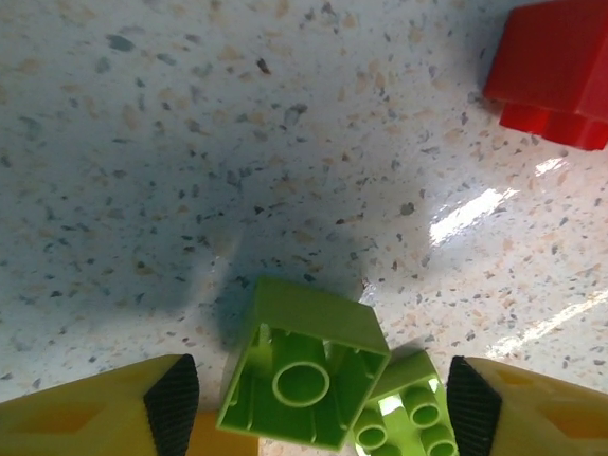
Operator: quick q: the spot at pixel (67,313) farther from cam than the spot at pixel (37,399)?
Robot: Yes
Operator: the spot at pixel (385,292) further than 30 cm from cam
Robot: No
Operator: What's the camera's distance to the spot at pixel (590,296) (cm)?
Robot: ~11.8 cm
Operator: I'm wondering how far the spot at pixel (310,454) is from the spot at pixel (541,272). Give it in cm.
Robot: ~9.1 cm
